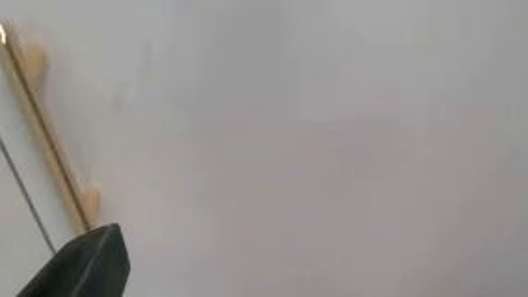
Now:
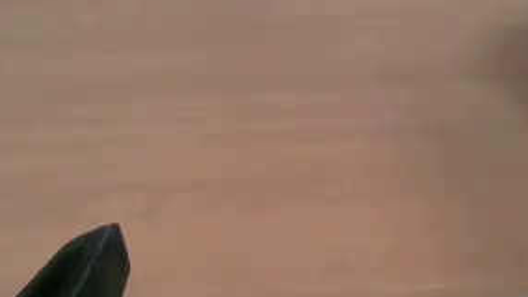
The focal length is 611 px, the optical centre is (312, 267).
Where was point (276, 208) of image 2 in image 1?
out of view
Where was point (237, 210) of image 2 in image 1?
out of view
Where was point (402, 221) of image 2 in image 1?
out of view
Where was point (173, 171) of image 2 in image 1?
out of view
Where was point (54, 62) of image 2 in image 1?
out of view
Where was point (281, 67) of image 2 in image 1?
out of view
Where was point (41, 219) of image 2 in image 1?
out of view
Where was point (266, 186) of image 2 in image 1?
out of view
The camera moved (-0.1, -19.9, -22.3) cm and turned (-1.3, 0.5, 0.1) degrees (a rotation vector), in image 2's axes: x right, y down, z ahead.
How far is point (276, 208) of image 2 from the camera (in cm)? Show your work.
In image 1: out of view, so can't triangulate
Depth by eye ≈ 47.7 cm
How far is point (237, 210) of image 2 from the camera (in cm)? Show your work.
In image 1: out of view, so can't triangulate
Depth by eye ≈ 47.5 cm
